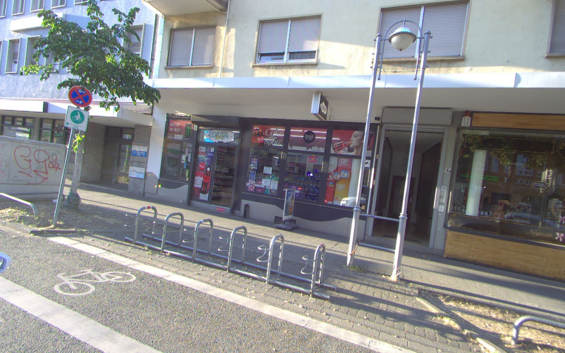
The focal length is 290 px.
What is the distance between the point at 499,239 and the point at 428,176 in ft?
14.5

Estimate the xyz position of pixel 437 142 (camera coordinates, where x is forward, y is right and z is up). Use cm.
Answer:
(952, 505, 132)

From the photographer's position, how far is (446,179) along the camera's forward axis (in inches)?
297

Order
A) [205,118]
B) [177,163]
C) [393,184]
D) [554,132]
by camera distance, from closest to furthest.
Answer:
[554,132]
[205,118]
[177,163]
[393,184]

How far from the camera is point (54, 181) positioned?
8766 millimetres

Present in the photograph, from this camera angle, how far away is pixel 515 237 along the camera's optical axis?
269 inches

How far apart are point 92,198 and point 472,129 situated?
11730 millimetres

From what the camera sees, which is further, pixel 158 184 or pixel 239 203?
pixel 158 184

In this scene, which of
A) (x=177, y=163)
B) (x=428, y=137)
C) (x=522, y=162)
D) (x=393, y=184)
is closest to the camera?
(x=522, y=162)

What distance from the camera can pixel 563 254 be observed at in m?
6.50

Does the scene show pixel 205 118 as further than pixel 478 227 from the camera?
Yes

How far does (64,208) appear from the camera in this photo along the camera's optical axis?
706 cm

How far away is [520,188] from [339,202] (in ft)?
39.8

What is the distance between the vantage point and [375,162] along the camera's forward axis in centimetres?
819

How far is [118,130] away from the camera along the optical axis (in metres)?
13.5

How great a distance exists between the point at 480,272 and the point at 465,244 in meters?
0.90

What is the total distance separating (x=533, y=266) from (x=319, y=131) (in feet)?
20.3

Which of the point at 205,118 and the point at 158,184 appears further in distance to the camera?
the point at 158,184

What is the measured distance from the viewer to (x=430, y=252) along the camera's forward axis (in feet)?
24.9

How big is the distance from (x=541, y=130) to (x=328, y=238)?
5.61m

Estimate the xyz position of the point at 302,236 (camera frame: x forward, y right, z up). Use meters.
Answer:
(7.97, 0.53, -1.38)

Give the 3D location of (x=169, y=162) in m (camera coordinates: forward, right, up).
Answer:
(11.21, -4.42, 0.80)

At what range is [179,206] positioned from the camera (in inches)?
403
